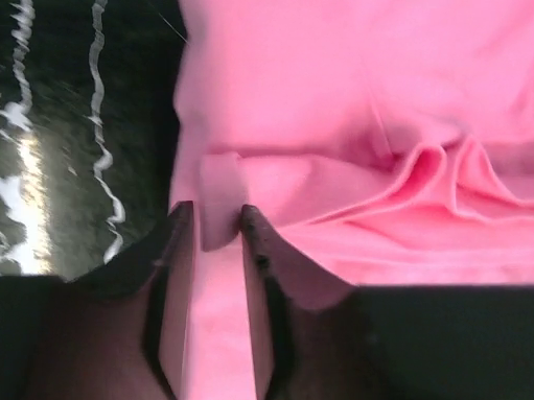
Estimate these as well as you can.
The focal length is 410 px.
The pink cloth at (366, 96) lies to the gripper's right.
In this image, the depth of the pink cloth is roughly 167 mm.
